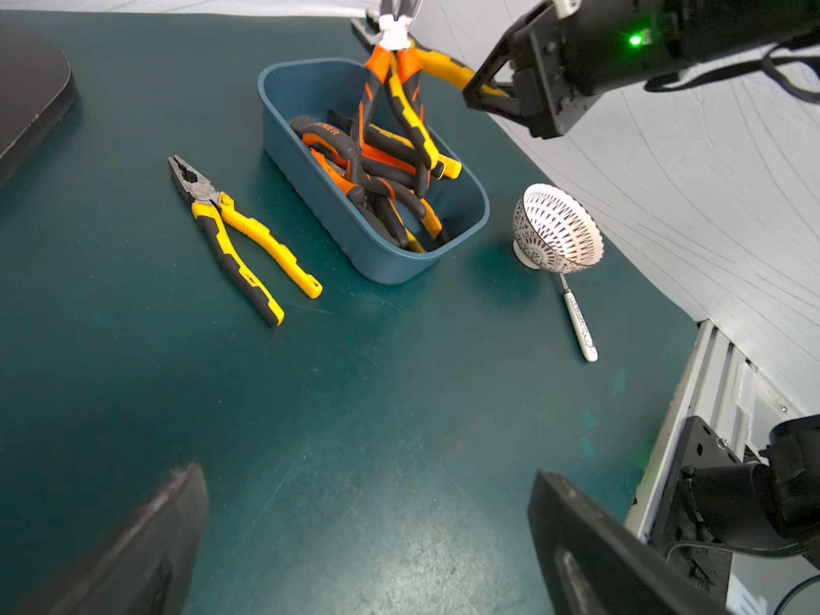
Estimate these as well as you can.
Prompt: Counting everything to the gripper's left as seen by the camera, is the pliers at pixel [212, 208] one of the things counted?
a: yes b: no
Response: a

Prompt: Which vertical line of a 3x3 composition grid lies farther from the pliers at pixel [212, 208]: left or right?
a: left b: right
Response: b

